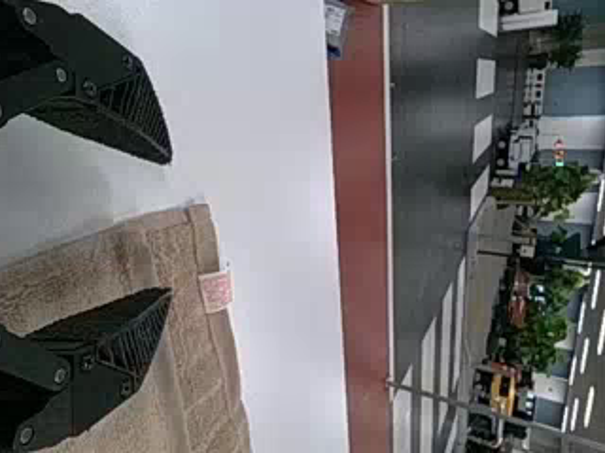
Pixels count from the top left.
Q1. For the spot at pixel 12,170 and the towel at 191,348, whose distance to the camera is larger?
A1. the towel at 191,348

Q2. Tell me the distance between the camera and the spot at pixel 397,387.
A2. 3.41 m

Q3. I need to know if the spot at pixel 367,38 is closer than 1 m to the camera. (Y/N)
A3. N

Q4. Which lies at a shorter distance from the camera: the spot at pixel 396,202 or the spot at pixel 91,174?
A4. the spot at pixel 91,174

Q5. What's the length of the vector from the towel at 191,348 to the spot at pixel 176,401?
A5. 0.03 m

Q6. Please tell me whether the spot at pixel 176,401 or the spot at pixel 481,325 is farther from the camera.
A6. the spot at pixel 481,325

